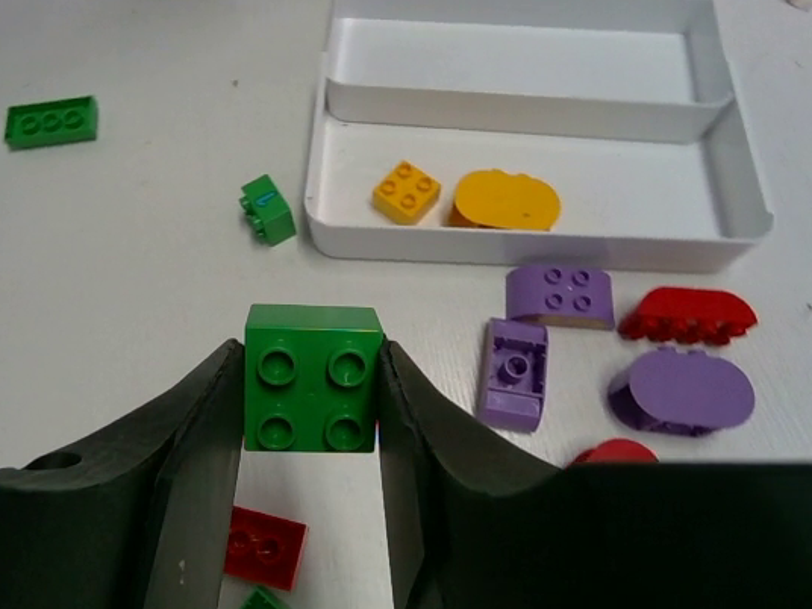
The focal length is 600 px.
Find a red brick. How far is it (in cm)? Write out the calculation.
Location: (687, 314)
Opposite edges: (630, 312), (757, 321)
Size in pixels = sqrt((757 - 630)^2 + (321 - 312)^2) = 127 px
Real size: about 6.6 cm
Depth = focal length * real size / size in pixels = 600 * 6.6 / 127 = 31.2 cm
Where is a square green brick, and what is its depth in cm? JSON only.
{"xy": [312, 379], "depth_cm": 13.7}
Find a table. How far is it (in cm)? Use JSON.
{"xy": [126, 296], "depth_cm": 38.0}
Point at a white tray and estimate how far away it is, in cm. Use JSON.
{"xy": [543, 240], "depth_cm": 33.9}
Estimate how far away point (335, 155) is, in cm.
41.3
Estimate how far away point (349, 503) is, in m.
0.32
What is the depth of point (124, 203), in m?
0.41
